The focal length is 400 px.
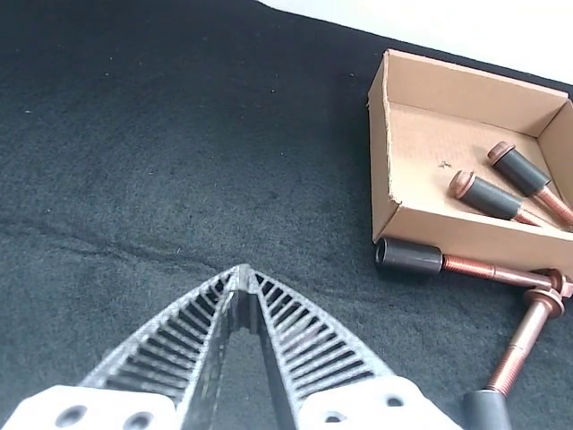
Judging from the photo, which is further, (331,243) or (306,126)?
(306,126)

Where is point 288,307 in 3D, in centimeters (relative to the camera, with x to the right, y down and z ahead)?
(0.1, 2.4, 10.4)

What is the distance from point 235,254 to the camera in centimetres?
21.0

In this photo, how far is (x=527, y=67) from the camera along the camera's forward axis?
1.390 ft

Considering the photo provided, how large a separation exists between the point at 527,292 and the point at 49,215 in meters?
0.256

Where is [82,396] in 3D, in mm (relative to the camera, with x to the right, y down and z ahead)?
(-35, 32, 71)

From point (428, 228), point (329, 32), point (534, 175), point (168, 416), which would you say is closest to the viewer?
point (168, 416)

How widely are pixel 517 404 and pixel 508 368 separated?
1.6 cm

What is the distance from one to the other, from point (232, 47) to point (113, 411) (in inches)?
11.63

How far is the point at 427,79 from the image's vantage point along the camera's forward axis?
299mm

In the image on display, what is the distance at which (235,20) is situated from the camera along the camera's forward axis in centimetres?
33.5

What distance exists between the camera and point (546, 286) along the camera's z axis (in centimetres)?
22.1

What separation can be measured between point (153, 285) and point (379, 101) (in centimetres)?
18.3

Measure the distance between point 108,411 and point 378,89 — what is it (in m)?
0.262

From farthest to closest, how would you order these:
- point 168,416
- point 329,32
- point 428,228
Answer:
1. point 329,32
2. point 428,228
3. point 168,416

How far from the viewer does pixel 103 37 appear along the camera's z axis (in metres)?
0.294

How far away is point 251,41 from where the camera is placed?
0.322 meters

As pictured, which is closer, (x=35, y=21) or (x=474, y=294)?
(x=474, y=294)

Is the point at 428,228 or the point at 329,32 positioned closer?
the point at 428,228

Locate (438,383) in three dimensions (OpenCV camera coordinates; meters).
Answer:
(0.071, 0.078, 0.189)

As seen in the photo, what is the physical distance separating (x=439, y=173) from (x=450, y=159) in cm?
2.0

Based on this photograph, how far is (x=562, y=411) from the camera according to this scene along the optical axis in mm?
188

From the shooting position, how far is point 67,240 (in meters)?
0.199
